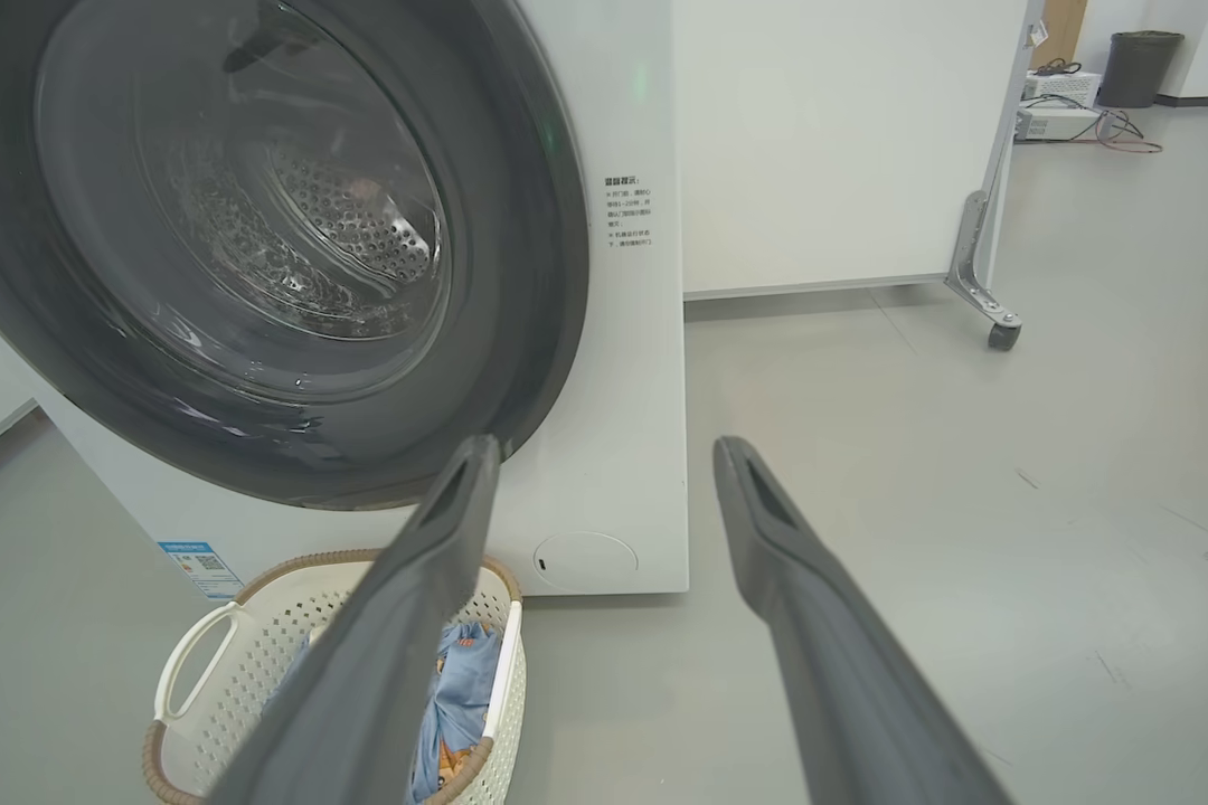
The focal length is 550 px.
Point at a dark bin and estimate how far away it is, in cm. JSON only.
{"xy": [1144, 48], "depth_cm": 196.4}
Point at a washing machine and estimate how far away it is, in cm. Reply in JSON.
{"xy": [299, 216], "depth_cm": 39.7}
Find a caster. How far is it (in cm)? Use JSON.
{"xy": [1004, 333], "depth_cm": 87.6}
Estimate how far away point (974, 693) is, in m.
0.477
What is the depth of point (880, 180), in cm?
89.8
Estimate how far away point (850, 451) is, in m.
0.740
